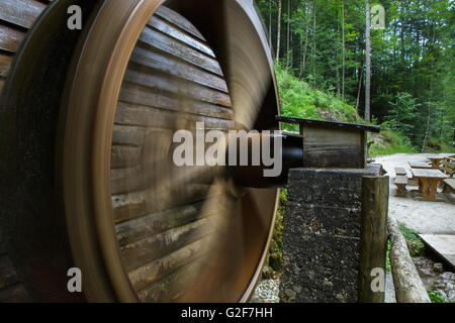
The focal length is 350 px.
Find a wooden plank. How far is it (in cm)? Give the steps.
Pixel: (372, 235)
Endpoints: (368, 302), (376, 177)
Size in the image = √((376 − 368)² + (302 − 177)²) = 125 px
True size ≈ 83.3 cm
Depth = focal length × true size ÷ size in the image = 350 × 83.3 ÷ 125 = 233.2 cm
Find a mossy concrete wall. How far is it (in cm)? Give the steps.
Pixel: (323, 235)
Endpoints: (312, 302), (332, 170)
Size in the image = √((332 − 312)² + (302 − 170)²) = 134 px
True size ≈ 92.0 cm
Depth = focal length × true size ÷ size in the image = 350 × 92.0 ÷ 134 = 240.3 cm
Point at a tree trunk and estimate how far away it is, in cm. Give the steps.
Pixel: (403, 268)
Endpoints: (388, 217), (415, 302)
Size in the image = √((415 − 388)² + (302 − 217)²) = 89 px
True size ≈ 68.5 cm
Depth = focal length × true size ÷ size in the image = 350 × 68.5 ÷ 89 = 269.4 cm
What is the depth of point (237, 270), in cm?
344.5
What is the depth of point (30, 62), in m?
2.179
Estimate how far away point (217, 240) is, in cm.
341.4
